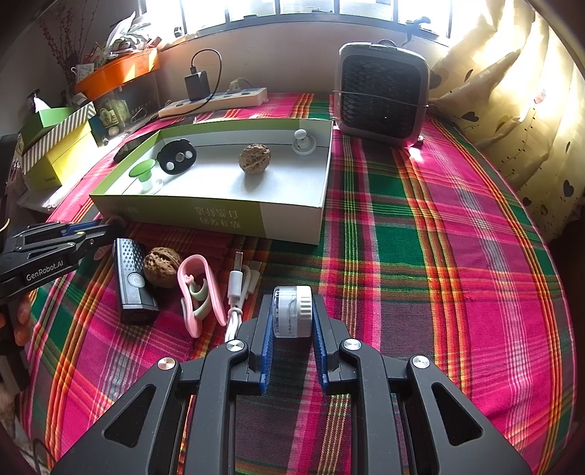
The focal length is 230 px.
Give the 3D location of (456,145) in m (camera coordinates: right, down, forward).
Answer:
(0.282, -0.161, 0.291)

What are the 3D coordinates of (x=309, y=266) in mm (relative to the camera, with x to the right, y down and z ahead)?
(11, 19, 147)

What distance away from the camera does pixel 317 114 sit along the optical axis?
34.5 cm

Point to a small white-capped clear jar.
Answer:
[293,311]

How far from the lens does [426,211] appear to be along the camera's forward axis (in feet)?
0.582

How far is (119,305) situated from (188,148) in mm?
193

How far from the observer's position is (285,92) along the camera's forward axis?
493 millimetres

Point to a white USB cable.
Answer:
[239,289]

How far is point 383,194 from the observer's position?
0.195 m

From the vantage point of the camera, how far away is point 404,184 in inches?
8.06

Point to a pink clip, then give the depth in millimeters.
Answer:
(198, 292), 121 millimeters

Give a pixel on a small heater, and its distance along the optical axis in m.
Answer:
[382,92], 0.208 m

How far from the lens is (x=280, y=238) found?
0.519 ft

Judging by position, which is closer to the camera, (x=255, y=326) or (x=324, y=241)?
(x=255, y=326)

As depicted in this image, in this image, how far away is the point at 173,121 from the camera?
39.9 centimetres

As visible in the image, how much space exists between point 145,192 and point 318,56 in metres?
0.486

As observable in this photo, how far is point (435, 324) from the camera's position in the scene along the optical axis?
0.372 feet

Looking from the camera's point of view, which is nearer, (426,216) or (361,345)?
(361,345)

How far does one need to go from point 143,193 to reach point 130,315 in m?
0.154

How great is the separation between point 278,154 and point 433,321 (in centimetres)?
21.8

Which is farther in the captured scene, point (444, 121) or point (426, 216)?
point (444, 121)
